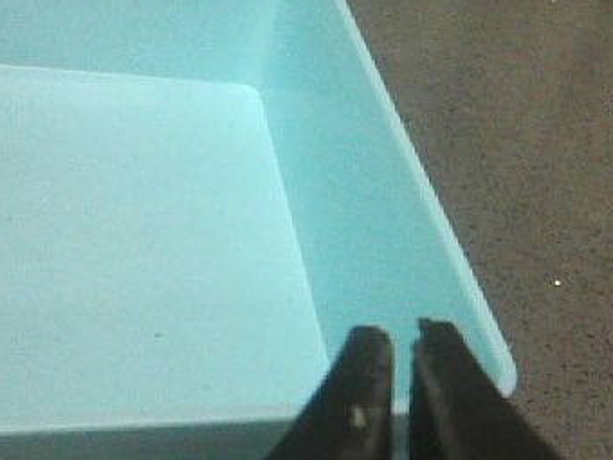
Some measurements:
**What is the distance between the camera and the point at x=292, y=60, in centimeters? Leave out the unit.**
42.8

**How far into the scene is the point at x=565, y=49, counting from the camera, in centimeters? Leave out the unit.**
65.5

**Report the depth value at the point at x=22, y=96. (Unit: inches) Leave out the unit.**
17.6

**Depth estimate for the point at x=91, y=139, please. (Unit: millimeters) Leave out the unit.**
433

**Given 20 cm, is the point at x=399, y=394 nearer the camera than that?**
Yep

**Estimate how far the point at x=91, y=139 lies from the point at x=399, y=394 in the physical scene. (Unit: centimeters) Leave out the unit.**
35.5

